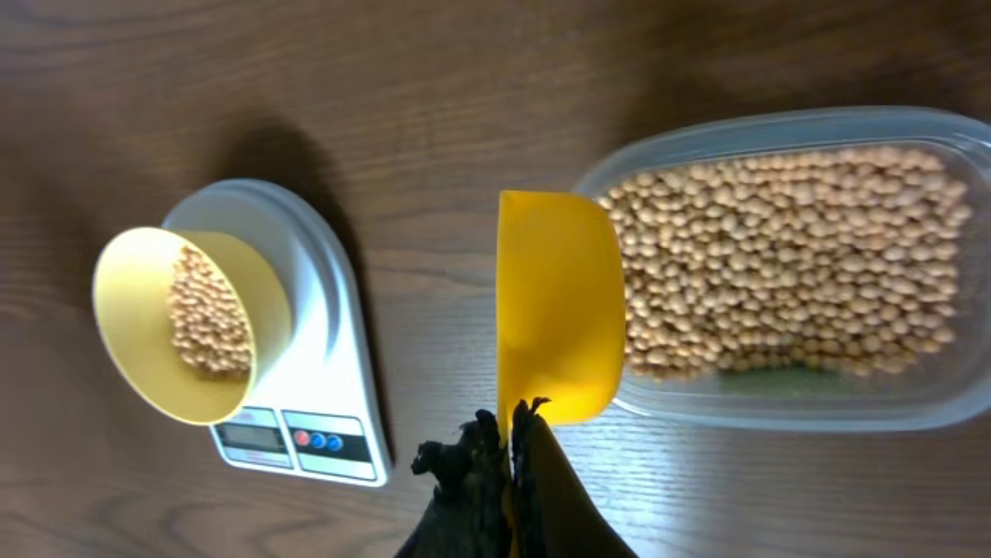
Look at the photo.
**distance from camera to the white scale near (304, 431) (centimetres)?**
35.8 centimetres, roughly.

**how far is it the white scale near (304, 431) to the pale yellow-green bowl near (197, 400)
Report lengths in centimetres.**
About 7.7 centimetres apart.

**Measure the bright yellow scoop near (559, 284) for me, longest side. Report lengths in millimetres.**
It comes to about 54 millimetres.

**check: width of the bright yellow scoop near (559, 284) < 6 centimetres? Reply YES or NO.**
YES

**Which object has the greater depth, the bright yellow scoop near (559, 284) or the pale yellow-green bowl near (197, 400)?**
the pale yellow-green bowl

